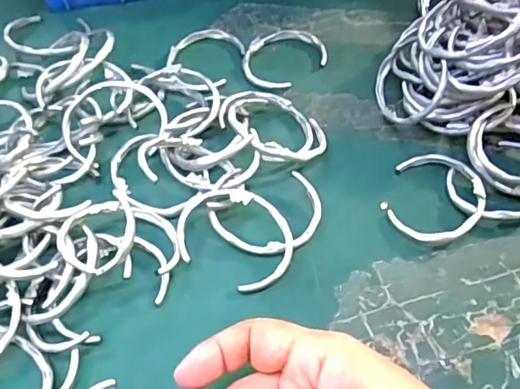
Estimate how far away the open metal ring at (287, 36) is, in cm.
40.7
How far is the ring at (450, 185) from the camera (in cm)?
32.1
